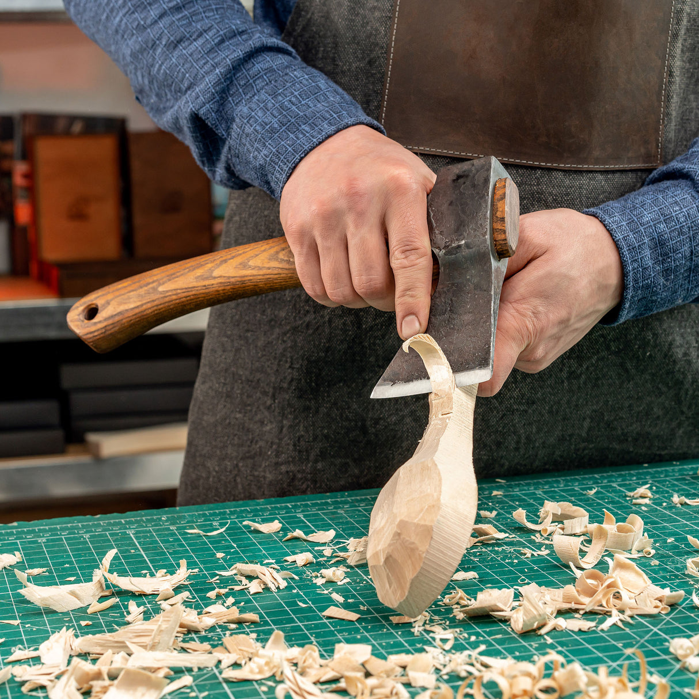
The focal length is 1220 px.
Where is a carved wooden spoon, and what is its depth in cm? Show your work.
Position in the image: (428, 498)
Opposite edges: (405, 614), (436, 343)
Size in pixels = √((436 − 405)² + (614 − 343)²) = 273 px
True size ≈ 20.0 cm
Depth = focal length × true size / size in pixels = 1220 × 20.0 / 273 = 89.4 cm
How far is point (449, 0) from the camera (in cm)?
116.9
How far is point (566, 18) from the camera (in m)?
1.171
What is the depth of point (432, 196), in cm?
99.2
